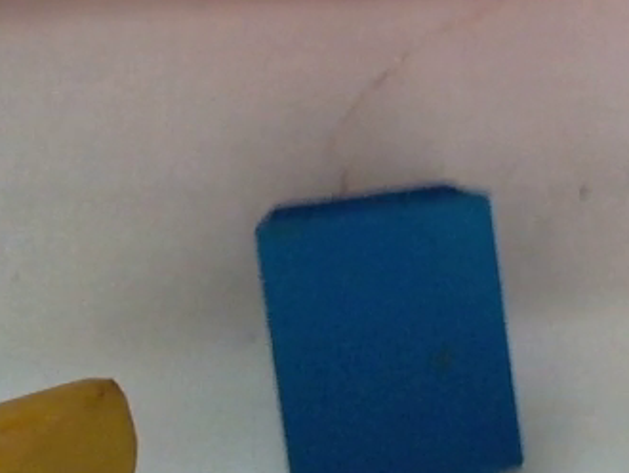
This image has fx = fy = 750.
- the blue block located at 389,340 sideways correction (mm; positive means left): +6
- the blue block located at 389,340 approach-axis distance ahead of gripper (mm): 9
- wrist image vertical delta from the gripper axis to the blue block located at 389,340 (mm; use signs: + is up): +5
